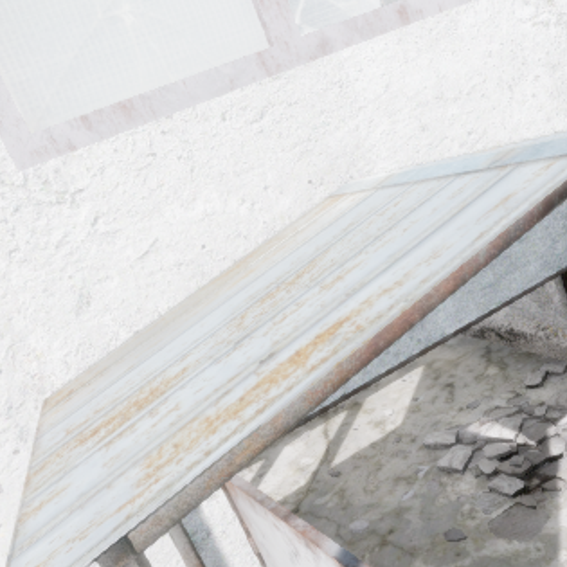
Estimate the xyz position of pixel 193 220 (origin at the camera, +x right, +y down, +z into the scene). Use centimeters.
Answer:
(-40, -28, 264)

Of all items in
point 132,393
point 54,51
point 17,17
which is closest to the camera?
point 132,393

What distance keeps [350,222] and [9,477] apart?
1.79 metres

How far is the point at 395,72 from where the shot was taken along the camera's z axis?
2.92 metres

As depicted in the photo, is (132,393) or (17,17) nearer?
(132,393)

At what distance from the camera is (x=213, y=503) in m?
2.76

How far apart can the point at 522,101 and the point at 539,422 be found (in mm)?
3741

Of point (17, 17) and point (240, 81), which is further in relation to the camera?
point (17, 17)

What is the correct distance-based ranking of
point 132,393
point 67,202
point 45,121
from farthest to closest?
point 45,121, point 67,202, point 132,393

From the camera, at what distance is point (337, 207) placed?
2.43m

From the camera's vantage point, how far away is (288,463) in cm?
702

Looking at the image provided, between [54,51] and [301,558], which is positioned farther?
[54,51]

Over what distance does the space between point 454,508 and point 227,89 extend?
164 inches

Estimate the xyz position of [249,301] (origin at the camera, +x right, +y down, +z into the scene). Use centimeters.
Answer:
(-11, 6, 192)

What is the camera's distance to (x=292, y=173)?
2780mm

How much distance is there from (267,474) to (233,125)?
5.30 metres

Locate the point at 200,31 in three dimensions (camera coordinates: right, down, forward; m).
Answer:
(-1.79, -5.47, 12.90)

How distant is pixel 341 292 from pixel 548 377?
19.2 ft

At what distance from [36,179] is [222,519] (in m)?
1.77

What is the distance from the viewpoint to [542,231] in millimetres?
3302

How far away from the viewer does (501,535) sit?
4529 millimetres

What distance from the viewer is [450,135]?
3.05 metres

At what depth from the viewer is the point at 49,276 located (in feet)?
8.07
